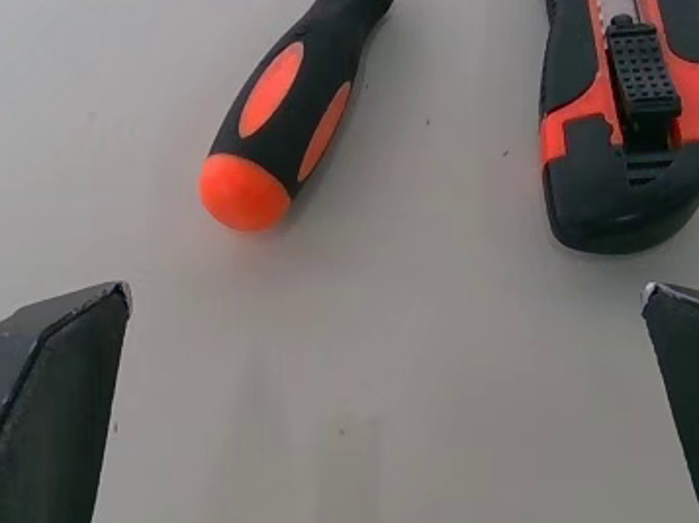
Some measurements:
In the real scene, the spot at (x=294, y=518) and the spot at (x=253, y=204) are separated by 0.071 m, point to point.
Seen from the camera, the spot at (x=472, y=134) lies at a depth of 0.193 m.
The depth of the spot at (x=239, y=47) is 0.219 m.
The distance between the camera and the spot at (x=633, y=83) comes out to 0.173 m.
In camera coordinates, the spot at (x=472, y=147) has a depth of 0.191 m.
